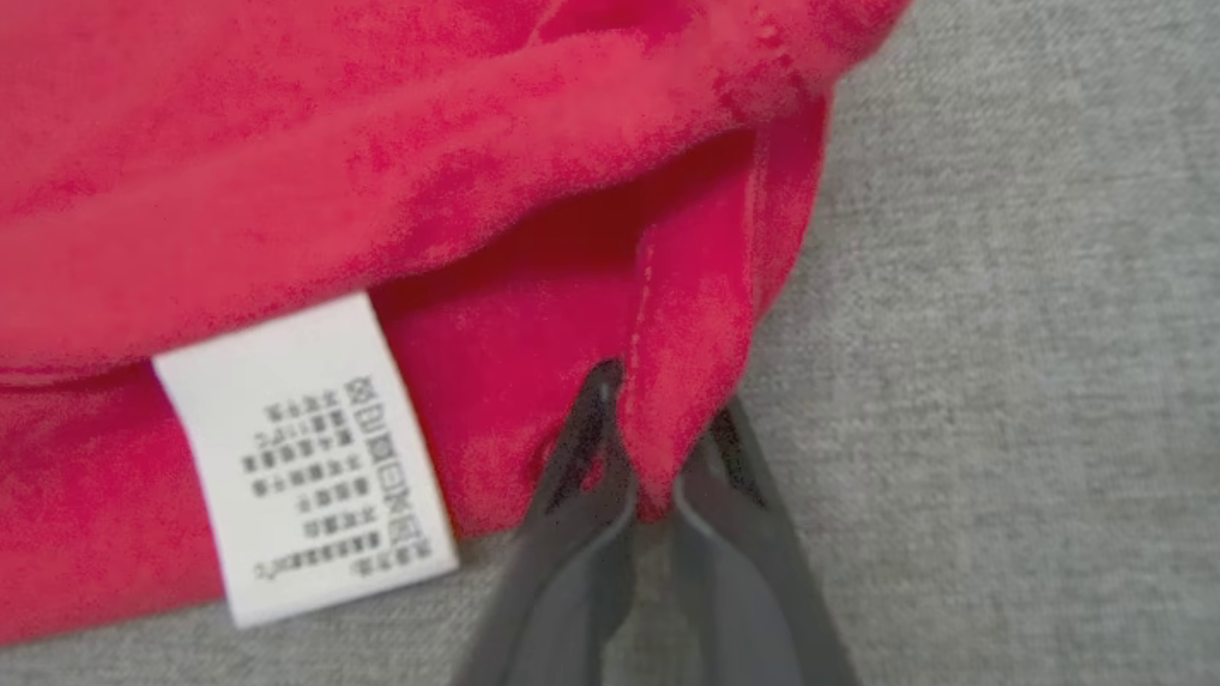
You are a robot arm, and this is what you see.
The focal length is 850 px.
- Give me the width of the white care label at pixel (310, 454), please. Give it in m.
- It measures about 0.024 m.
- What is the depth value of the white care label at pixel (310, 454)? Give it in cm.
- 8.6 cm.
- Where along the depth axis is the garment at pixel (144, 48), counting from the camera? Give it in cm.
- I'd say 12.9 cm.
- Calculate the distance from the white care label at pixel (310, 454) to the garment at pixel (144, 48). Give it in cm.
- Roughly 7.9 cm in a straight line.
